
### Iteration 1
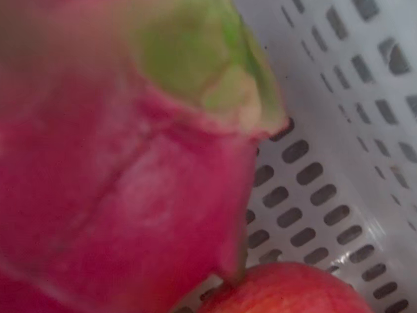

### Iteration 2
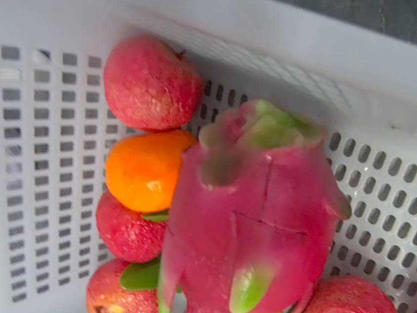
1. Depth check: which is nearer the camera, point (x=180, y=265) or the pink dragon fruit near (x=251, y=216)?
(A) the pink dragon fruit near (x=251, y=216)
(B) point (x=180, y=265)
A
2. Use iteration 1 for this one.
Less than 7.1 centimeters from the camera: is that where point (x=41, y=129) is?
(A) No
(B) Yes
B
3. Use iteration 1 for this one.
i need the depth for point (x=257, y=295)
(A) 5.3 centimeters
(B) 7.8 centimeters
B
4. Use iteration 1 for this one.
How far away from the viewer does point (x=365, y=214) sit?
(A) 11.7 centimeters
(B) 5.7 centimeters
A
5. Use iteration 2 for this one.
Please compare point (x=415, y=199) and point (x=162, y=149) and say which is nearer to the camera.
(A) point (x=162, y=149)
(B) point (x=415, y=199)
B
